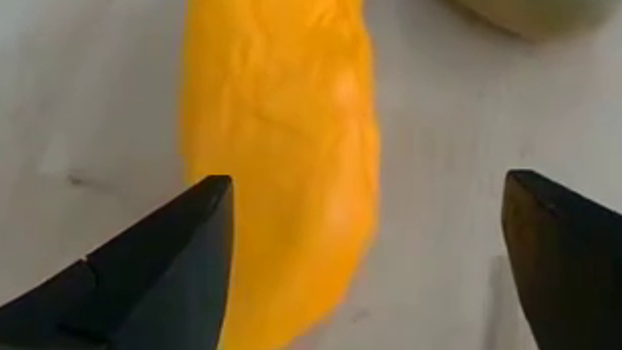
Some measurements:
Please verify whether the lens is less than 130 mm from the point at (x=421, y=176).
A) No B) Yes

A)

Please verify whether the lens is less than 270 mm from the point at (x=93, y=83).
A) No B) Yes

B)

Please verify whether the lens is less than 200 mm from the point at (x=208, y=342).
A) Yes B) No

A)

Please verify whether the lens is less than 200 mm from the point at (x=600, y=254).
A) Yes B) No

A)

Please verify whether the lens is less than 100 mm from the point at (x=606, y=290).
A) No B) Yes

B)

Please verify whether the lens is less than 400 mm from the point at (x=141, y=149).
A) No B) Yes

B)

